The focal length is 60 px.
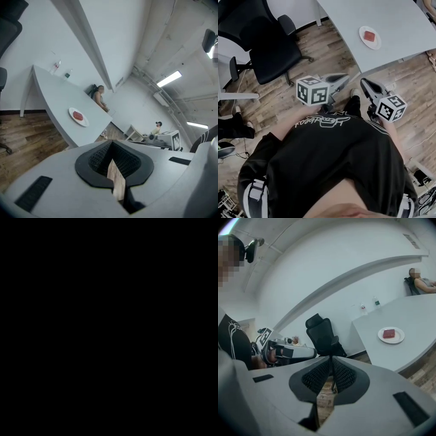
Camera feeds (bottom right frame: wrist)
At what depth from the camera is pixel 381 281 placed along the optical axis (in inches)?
29.33

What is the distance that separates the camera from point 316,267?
2.725ft

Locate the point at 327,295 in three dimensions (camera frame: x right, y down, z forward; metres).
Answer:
(0.006, -0.538, 1.042)

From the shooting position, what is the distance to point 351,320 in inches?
41.74

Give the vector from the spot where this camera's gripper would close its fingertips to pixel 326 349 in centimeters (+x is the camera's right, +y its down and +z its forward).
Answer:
(-1.5, 35.9, 102.1)

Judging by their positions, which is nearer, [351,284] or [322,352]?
[351,284]

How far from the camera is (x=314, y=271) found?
85.6 cm

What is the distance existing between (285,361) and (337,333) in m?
1.089

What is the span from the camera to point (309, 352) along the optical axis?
12.9 cm

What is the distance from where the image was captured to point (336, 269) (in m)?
0.769

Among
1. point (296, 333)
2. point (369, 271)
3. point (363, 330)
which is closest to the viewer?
point (363, 330)

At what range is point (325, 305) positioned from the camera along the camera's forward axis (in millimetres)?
1094

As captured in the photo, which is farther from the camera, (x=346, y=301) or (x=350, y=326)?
(x=350, y=326)

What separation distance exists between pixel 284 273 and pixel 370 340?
5.879ft

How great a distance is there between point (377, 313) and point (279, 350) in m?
0.949

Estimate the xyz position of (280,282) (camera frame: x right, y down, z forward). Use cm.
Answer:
(-100.7, -94.7, 106.6)

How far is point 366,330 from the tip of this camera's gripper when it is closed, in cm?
49.5

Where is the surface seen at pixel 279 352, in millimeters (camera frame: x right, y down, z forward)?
(-117, 62, 135)

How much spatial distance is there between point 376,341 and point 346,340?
915mm

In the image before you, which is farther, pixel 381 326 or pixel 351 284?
pixel 351 284

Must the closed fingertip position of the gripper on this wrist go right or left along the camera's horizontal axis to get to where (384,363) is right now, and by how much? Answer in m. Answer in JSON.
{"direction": "right", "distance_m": 0.203}

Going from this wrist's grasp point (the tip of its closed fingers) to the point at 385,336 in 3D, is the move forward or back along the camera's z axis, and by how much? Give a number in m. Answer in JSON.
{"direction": "forward", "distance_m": 0.151}

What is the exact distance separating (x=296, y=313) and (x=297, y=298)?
1.133 ft

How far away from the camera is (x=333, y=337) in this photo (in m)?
1.074

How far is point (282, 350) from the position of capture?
13.3cm

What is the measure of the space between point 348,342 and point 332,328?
401 mm

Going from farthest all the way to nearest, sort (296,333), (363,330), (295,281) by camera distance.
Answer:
(296,333), (295,281), (363,330)
